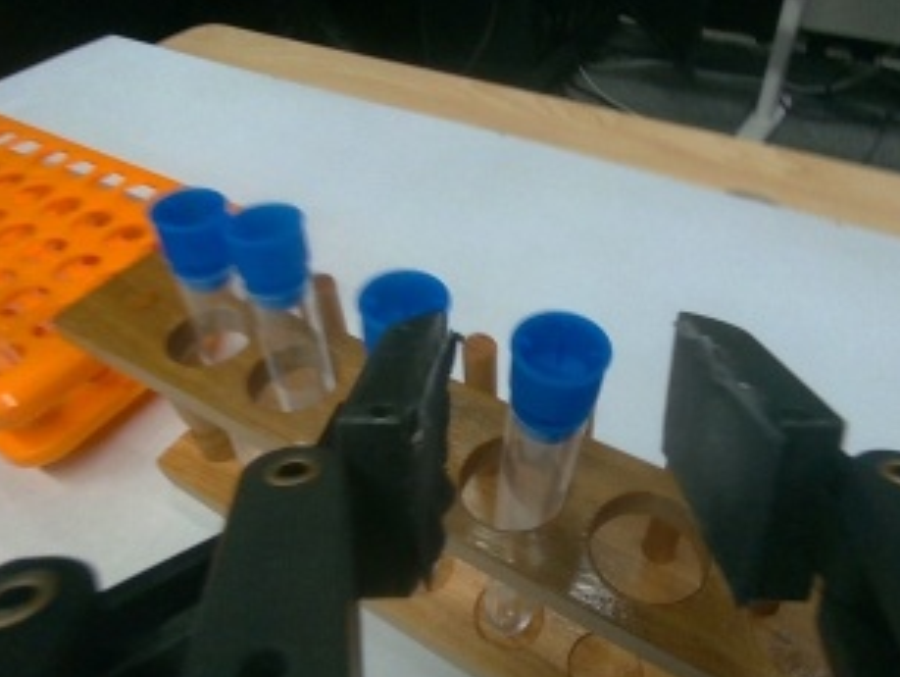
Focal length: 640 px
From the camera's view, the blue cap at column 560, row 345 is not on which side of the blue-capped tube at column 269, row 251: right or left?
left
If I want a cropped picture showing the blue cap at column 560, row 345 without the blue-capped tube, should I cut from the right or left side?
left
